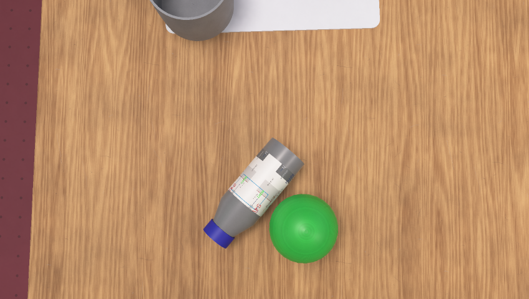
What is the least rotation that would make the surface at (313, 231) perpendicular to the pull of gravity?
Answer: 10°
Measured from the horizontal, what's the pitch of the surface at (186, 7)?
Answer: 0°
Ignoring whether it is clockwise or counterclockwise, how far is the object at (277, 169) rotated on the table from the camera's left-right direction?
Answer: 50°
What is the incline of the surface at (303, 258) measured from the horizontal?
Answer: 53°
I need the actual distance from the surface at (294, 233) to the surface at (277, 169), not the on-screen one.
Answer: 6.5 cm
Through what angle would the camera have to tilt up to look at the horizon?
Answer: 86°
